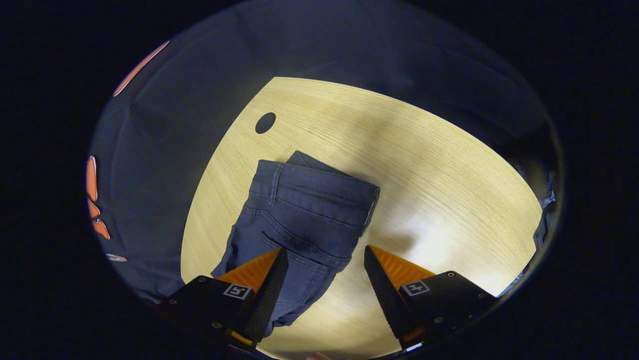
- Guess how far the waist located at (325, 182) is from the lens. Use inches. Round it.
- about 8 in
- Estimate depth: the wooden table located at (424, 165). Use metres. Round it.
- about 0.17 m
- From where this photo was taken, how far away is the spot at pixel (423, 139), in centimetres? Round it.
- about 18 cm
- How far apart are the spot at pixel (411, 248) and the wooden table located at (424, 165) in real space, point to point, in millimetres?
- about 118 mm
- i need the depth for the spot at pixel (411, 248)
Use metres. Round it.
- about 0.16 m
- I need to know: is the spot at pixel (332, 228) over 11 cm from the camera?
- yes
